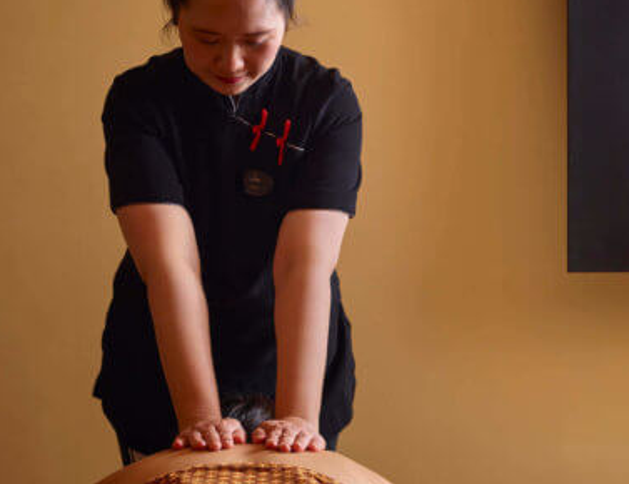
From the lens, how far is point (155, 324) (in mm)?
1742

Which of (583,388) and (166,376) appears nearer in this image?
(166,376)

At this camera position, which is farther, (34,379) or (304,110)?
(34,379)

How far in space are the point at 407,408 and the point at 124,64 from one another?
3.17ft

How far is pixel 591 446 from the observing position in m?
2.63

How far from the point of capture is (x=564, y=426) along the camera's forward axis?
8.60 feet

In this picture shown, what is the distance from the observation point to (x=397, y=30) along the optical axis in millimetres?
2522

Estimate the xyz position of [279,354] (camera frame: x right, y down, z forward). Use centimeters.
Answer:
(-5, 17, 178)

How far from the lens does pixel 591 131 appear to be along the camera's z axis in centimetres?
245

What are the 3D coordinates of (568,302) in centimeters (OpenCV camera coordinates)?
(55, 13, 260)

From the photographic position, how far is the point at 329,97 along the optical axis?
185 centimetres

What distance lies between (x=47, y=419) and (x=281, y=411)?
949 millimetres

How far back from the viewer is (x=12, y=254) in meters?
2.48

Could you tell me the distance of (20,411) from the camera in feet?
8.23

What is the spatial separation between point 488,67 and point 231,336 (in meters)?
0.97

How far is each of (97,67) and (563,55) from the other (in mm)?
1009

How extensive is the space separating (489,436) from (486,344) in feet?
0.66

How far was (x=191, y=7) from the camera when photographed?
1.65 meters

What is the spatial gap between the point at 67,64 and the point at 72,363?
0.65 metres

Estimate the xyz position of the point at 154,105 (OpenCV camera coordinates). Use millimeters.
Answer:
(-252, -214, 1816)
